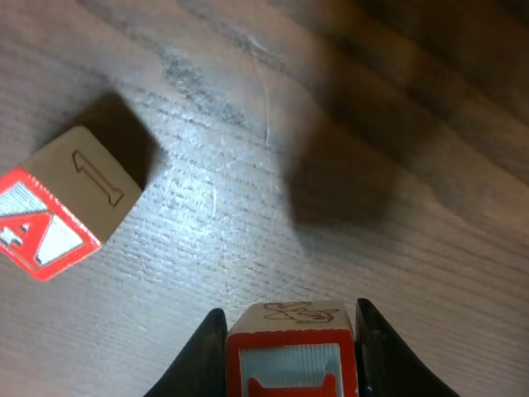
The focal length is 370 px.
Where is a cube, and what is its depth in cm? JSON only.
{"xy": [47, 214], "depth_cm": 9.5}
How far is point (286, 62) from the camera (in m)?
0.100
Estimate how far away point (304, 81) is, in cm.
10.3
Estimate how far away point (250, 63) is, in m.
0.101
